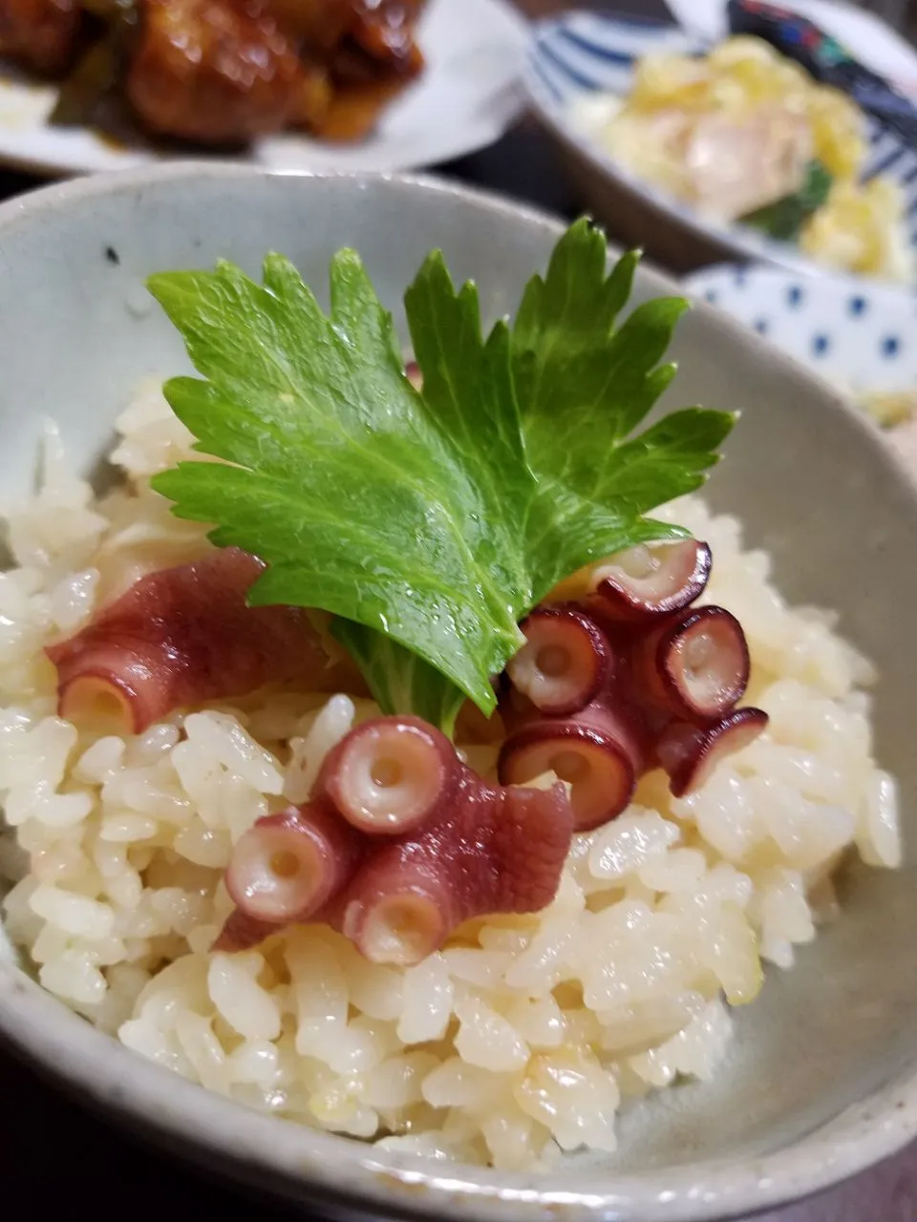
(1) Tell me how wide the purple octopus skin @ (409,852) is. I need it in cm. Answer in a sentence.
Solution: Edge to edge, the purple octopus skin @ (409,852) spans 2.2 centimeters.
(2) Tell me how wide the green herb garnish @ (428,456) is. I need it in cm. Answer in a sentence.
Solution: Edge to edge, the green herb garnish @ (428,456) spans 5.9 centimeters.
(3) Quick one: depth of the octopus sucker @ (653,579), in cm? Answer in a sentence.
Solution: The estimated depth of the octopus sucker @ (653,579) from the camera is 17.8 centimeters.
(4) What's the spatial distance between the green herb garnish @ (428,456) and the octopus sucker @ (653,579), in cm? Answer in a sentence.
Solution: Measured in 3D, the distance from the green herb garnish @ (428,456) to the octopus sucker @ (653,579) is 2.7 centimeters.
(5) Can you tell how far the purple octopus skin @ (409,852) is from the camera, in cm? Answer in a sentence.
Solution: Measured from the camera, the purple octopus skin @ (409,852) is 15.6 centimeters away.
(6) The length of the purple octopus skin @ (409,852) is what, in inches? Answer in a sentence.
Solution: Physically, the purple octopus skin @ (409,852) is about 1.3 inches in length.
